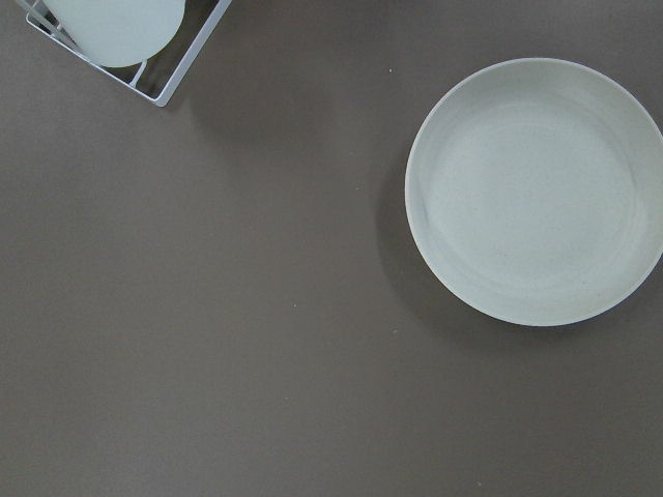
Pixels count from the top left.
How far into the scene is the surface at [379, 262], counting from the camera?
a. 691 mm b. 2245 mm c. 383 mm d. 1246 mm
c.
what is distance of the surface at [369, 326] to the camera
a. 116 mm b. 64 mm c. 210 mm d. 379 mm
d.
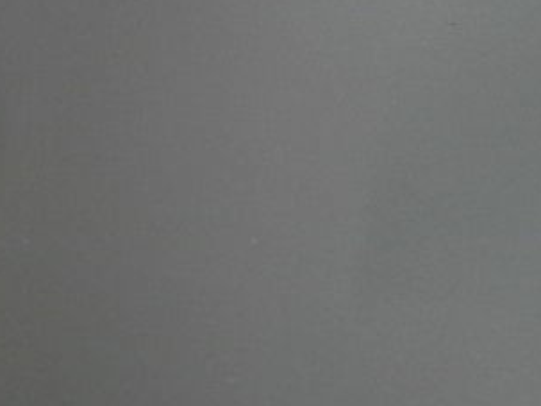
How far into the scene is the surface at [497, 206], counting from the camera?
a. 205 mm b. 126 mm c. 77 mm d. 335 mm
d.
what is distance of the surface at [147, 342] to the camera
a. 290 mm b. 138 mm
a.
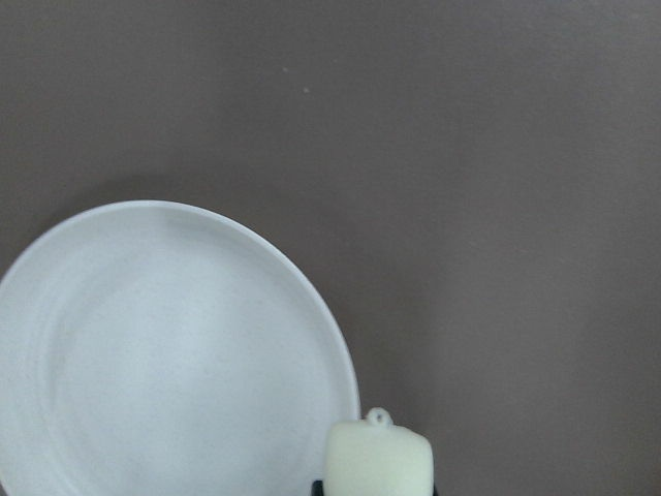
How far into the scene is the surface at [544, 283], counting from the camera?
a. 229 mm b. 381 mm
a.
what is distance of the surface at [291, 408] to the camera
a. 1054 mm b. 512 mm c. 249 mm
c.
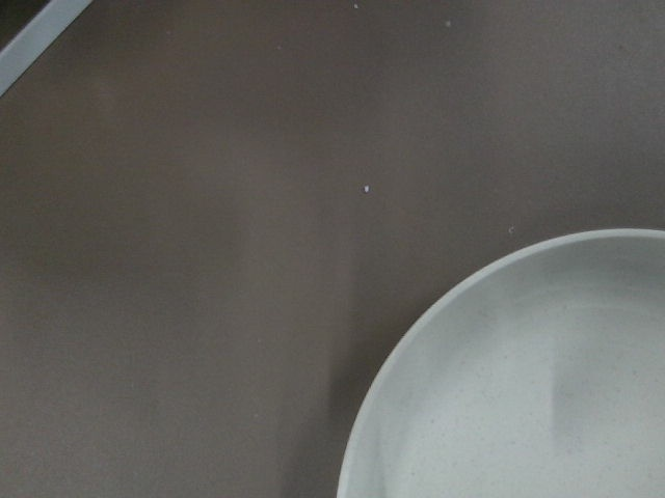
How far into the scene is the surface at [137, 186], counting from the camera?
a. 302 mm b. 196 mm c. 468 mm
b.
what is distance of the surface at [408, 84] to the camera
a. 98 mm b. 49 mm c. 195 mm
c.
